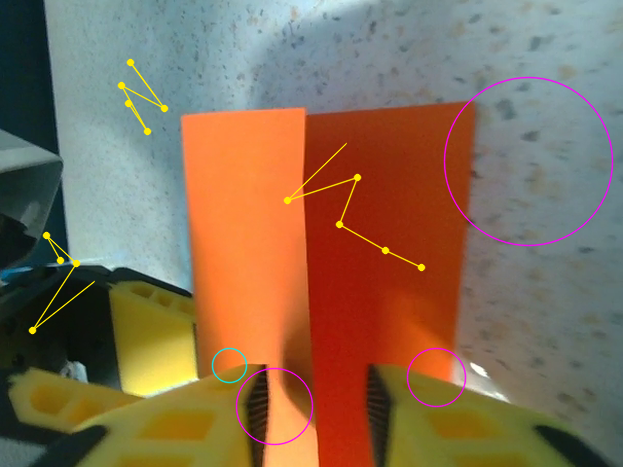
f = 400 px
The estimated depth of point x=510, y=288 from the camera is 0.09 meters.
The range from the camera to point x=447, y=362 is 0.10 meters.
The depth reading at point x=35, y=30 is 0.56 meters.
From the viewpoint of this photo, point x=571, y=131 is 0.07 meters away.
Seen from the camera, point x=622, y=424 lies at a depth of 0.07 meters.
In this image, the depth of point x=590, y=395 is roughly 0.08 meters.
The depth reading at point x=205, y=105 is 0.19 meters.
